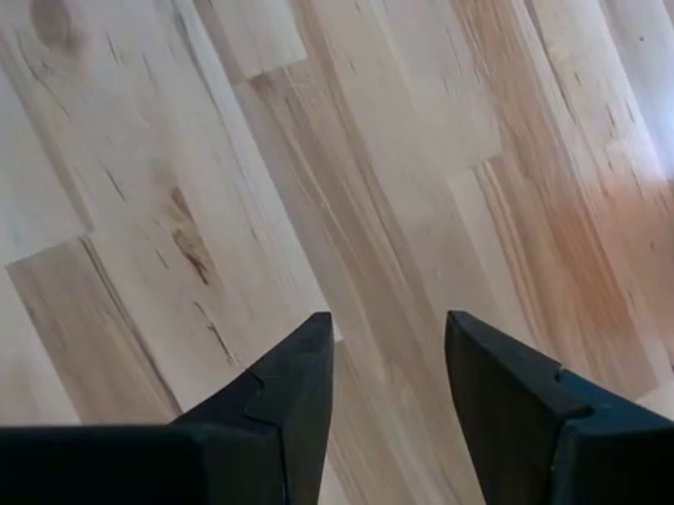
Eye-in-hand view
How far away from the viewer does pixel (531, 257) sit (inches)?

10.2 in from the camera.

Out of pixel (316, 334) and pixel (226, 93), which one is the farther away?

Looks like pixel (226, 93).

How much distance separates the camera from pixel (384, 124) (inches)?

It's 9.8 in away.

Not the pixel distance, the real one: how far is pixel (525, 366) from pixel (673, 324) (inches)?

The distance is about 10.5 in.

